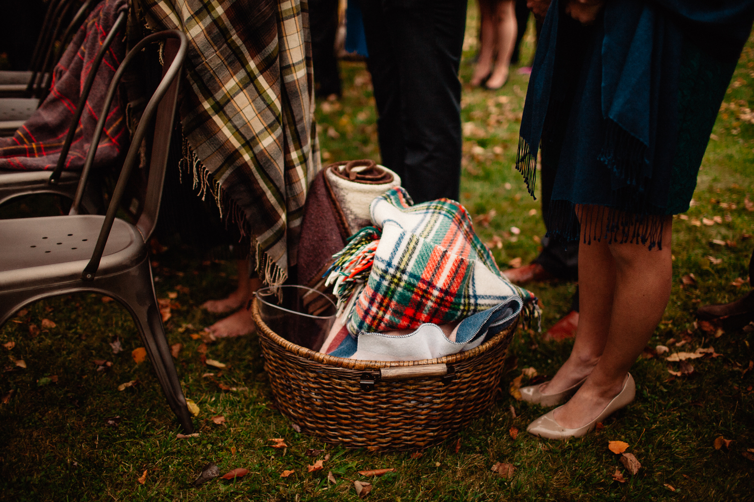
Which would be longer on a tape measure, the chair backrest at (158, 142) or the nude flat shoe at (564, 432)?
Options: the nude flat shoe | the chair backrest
the chair backrest
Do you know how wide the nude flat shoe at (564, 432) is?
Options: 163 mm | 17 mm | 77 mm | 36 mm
77 mm
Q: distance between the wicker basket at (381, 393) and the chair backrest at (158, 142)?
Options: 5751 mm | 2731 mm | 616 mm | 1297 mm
616 mm
